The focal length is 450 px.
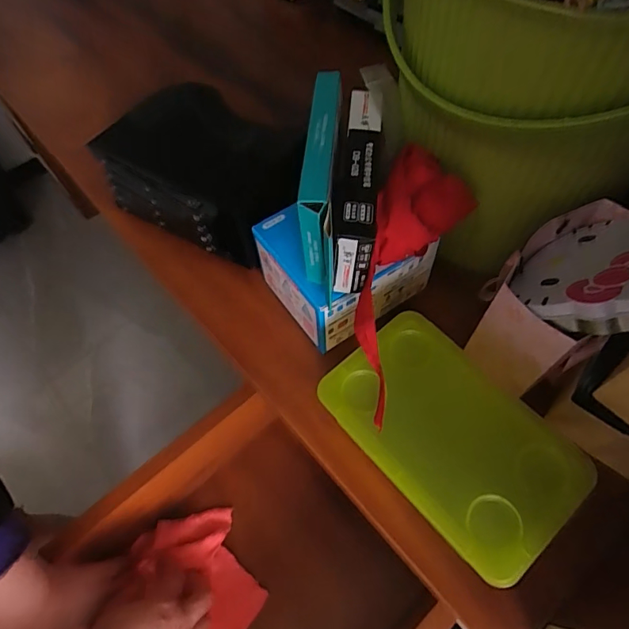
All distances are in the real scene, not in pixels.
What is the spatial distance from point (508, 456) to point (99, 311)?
174.7cm

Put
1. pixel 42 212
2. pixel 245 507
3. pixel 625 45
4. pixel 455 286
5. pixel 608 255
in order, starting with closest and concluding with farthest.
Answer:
pixel 625 45
pixel 608 255
pixel 455 286
pixel 245 507
pixel 42 212

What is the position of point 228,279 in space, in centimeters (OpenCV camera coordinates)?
(-9.5, -3.9, 49.4)

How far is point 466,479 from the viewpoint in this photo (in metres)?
0.288

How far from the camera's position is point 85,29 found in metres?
0.688

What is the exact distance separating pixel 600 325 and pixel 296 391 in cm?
24.2

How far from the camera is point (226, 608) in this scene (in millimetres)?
466

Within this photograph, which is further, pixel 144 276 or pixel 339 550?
pixel 144 276

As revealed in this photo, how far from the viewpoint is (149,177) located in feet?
1.480

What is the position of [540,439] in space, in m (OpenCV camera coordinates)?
(0.149, 0.082, 0.296)

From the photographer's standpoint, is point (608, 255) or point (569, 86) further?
point (608, 255)

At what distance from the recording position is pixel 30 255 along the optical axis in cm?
163.8

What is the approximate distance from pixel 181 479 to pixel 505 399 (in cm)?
34.1

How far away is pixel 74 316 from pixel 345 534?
157.6 centimetres

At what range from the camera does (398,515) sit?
352 millimetres

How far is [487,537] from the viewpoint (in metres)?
0.273

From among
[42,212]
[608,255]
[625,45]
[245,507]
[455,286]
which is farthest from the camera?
[42,212]

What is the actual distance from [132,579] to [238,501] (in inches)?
5.20

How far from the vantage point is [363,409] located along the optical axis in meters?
0.313

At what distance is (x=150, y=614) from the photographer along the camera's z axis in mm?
381

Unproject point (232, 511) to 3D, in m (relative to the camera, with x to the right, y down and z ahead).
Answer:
(-0.096, 0.231, 0.526)

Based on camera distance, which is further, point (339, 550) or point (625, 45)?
point (339, 550)

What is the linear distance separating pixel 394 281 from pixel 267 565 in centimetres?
39.6
